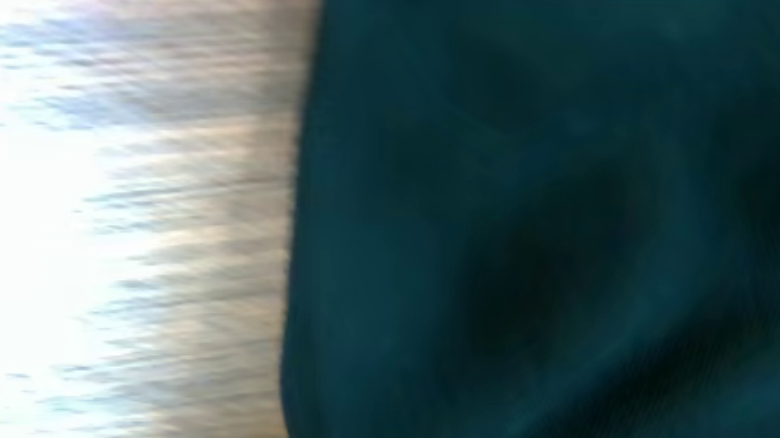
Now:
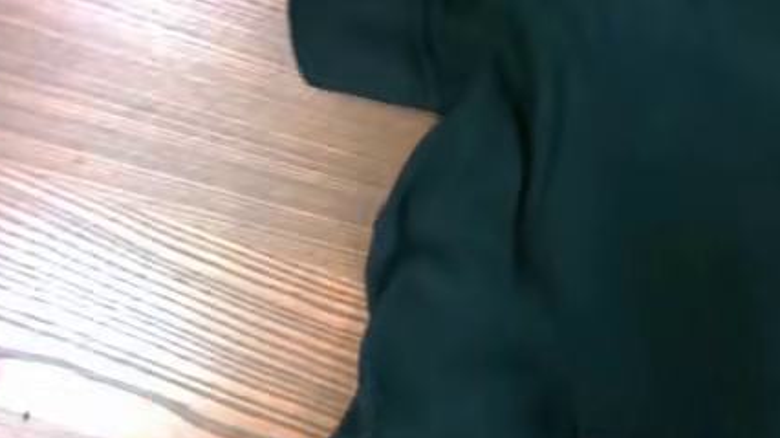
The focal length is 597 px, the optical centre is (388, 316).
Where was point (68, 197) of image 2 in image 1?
out of view
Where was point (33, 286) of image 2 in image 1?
out of view
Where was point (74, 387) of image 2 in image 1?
out of view
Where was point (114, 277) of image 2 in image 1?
out of view
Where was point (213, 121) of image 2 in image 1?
out of view
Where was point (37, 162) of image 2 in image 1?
out of view
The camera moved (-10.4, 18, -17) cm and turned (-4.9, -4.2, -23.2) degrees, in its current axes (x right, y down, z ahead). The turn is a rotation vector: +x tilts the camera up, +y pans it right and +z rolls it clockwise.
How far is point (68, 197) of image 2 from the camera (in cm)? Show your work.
Same point in image 1: out of view, so can't triangulate
Depth ≈ 30.9 cm
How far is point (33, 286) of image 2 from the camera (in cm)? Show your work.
Same point in image 1: out of view, so can't triangulate
Depth ≈ 32.6 cm
